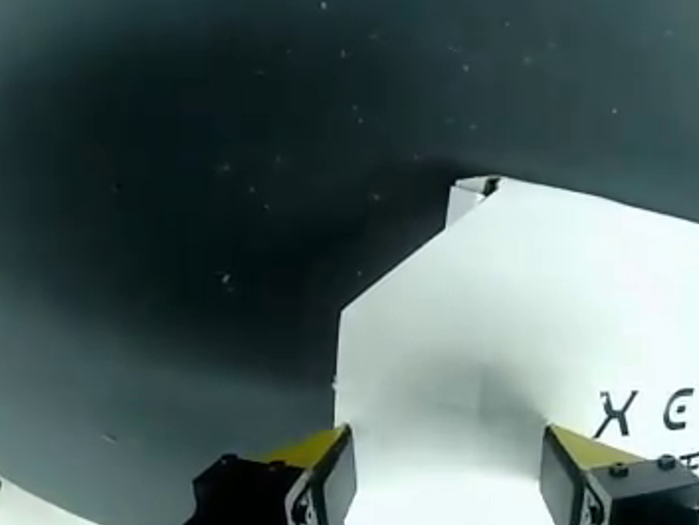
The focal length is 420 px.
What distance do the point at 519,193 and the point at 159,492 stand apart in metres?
0.22

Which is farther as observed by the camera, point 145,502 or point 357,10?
point 145,502

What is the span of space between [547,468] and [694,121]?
6.08 inches

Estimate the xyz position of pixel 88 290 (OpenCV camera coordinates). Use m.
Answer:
(-0.119, 0.010, 0.161)

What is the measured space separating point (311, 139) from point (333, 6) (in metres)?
0.05

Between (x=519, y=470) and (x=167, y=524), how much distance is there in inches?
7.81

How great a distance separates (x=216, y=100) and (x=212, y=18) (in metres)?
0.03

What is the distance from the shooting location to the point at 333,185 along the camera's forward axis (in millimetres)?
144

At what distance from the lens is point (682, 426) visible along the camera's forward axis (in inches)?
4.11

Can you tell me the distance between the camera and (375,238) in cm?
14.7

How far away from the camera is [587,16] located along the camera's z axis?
12.3 cm

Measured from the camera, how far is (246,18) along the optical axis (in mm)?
134

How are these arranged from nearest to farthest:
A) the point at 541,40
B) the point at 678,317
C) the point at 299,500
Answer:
the point at 299,500, the point at 678,317, the point at 541,40

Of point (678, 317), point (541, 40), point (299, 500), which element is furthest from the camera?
point (541, 40)

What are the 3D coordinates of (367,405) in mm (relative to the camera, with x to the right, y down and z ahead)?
(4, 41, 115)

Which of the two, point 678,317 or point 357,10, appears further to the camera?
point 357,10

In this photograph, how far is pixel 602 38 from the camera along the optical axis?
0.12m

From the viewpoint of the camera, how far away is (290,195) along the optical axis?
0.15 metres

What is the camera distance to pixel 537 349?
0.349ft

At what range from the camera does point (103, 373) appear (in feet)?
0.56

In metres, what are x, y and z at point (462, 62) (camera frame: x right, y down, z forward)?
(0.036, -0.072, 0.132)

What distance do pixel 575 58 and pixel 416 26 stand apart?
0.200ft

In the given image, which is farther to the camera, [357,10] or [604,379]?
[357,10]
